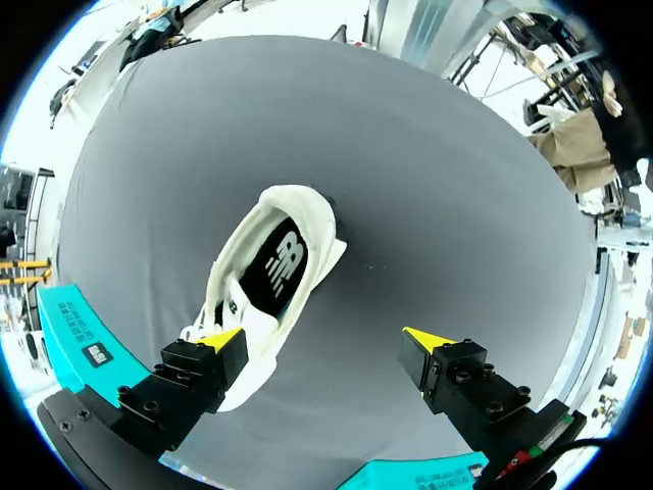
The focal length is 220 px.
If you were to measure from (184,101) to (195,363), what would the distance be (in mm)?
404

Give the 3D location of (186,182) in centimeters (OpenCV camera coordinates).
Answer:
(-19.1, -9.4, 24.2)

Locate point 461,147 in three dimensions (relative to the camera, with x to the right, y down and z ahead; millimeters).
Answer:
(198, -149, 240)

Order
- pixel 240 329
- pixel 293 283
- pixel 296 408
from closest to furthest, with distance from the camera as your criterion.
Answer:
pixel 240 329, pixel 293 283, pixel 296 408

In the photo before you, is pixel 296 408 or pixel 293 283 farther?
pixel 296 408

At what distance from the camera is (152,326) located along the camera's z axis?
238 millimetres

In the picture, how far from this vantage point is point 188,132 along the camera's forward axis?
9.59 inches

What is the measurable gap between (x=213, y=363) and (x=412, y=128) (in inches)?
12.47

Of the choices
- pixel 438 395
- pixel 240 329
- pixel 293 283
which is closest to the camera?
pixel 438 395

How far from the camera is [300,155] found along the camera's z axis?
0.241 meters

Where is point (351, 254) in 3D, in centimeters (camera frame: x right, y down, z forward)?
(3.0, 0.5, 23.9)

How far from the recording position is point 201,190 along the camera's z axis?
9.50 inches

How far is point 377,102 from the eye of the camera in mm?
242

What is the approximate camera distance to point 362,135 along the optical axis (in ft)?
0.790

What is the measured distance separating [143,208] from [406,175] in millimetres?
383

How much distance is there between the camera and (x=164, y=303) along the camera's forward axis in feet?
0.784

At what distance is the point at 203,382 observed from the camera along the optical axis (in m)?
0.055

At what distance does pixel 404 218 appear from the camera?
0.784 ft

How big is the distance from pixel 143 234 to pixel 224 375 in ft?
0.974

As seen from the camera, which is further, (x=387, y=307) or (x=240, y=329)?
(x=387, y=307)

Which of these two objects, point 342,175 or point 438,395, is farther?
point 342,175

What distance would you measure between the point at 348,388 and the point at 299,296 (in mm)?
172

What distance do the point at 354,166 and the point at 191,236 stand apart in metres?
0.223
